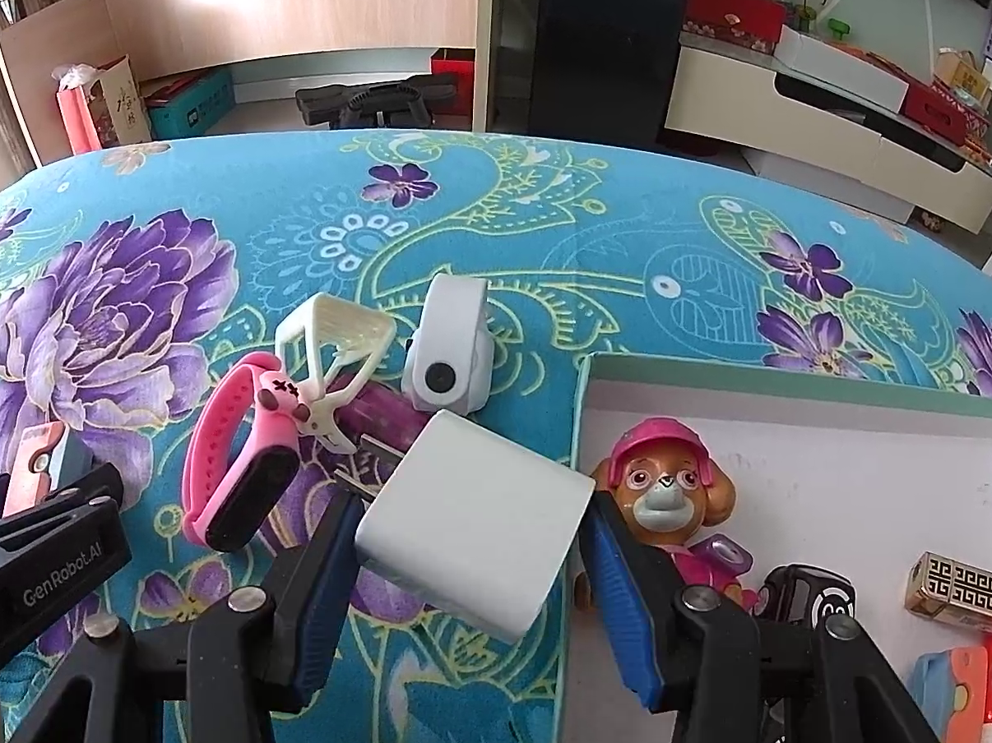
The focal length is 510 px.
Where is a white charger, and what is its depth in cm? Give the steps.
Position in the image: (471, 526)
Edges: (388, 480), (562, 566)
Apparent span = sqrt((562 - 388)^2 + (566 - 480)^2) = 194 px
Physical span ≈ 4.2 cm
Depth = focal length * physical span / apparent span = 510 * 4.2 / 194 = 11.0 cm
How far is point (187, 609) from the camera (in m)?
0.139
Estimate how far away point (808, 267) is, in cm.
24.8
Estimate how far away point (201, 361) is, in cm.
20.4
